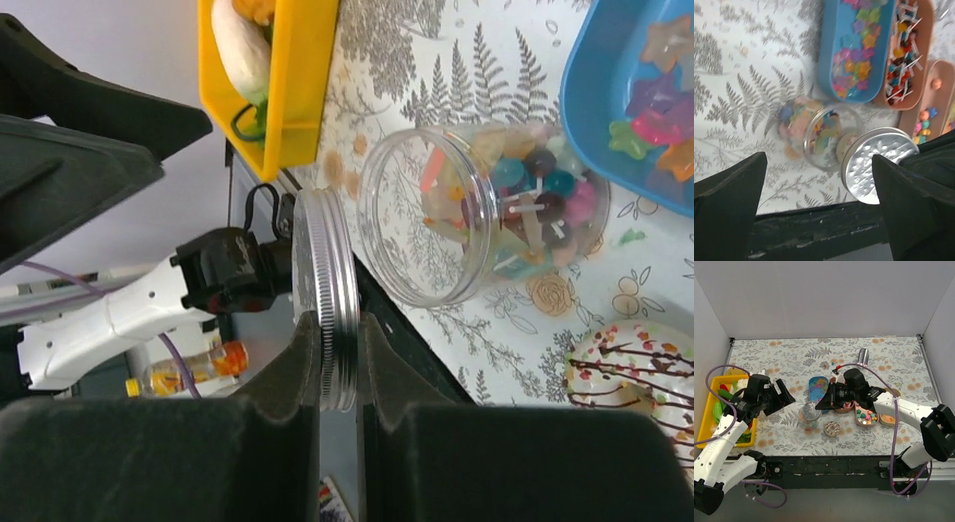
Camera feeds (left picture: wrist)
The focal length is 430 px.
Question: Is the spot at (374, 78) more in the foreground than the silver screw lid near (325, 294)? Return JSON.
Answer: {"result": false}

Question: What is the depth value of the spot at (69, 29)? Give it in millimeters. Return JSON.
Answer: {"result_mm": 507}

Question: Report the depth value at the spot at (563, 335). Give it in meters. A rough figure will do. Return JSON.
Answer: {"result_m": 0.25}

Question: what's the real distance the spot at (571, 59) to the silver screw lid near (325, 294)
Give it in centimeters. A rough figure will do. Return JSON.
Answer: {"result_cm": 14}

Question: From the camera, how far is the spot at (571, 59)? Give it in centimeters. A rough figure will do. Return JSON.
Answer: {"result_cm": 18}

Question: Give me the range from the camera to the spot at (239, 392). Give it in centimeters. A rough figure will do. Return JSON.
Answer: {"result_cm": 8}

